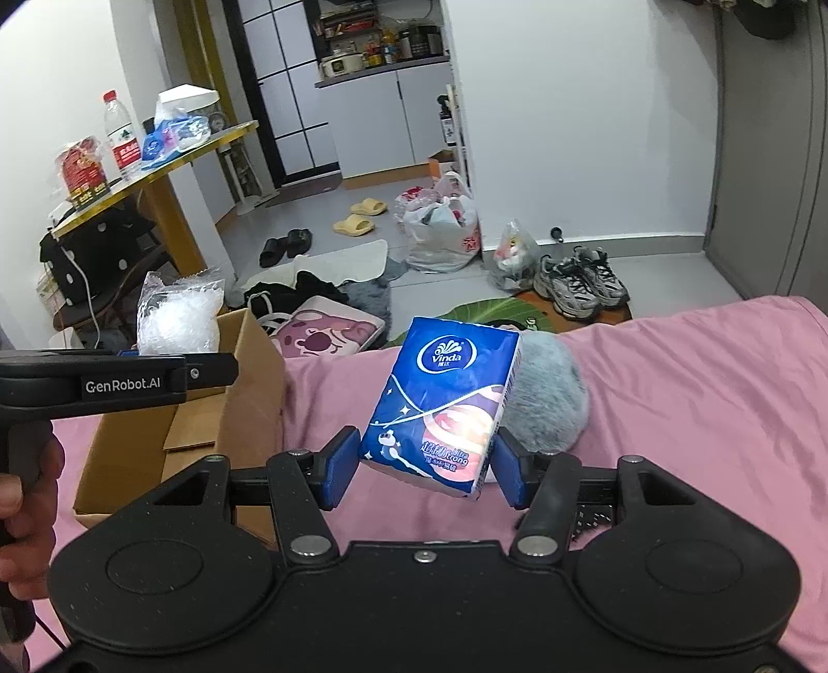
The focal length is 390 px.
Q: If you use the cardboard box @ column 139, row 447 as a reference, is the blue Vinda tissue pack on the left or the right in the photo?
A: Right.
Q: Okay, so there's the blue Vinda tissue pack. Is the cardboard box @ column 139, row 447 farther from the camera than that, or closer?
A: Farther.
